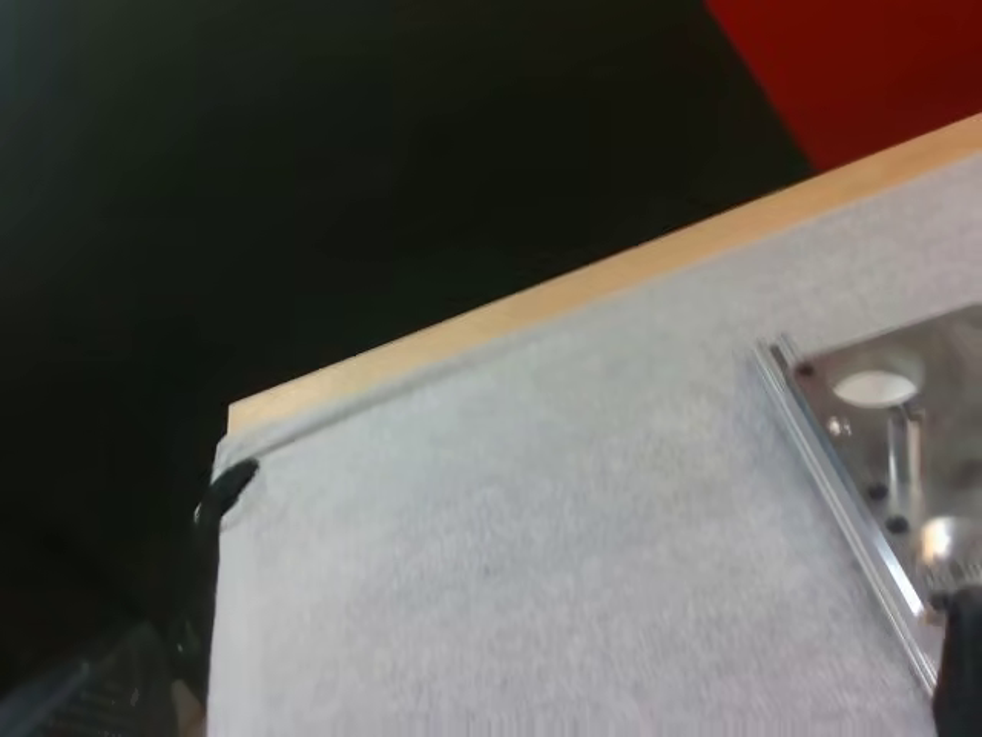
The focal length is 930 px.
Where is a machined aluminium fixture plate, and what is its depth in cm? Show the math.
Pixel: (892, 502)
Endpoints: (870, 338), (931, 689)
Span in pixels = √((931 - 870)² + (689 - 338)²) = 356 px
Actual span ≈ 18.8 cm
Depth = focal length · actual span / span in pixels = 930 · 18.8 / 356 = 49.1 cm
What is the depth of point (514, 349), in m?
0.69
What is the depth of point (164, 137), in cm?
89.1
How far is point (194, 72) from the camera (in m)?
0.86
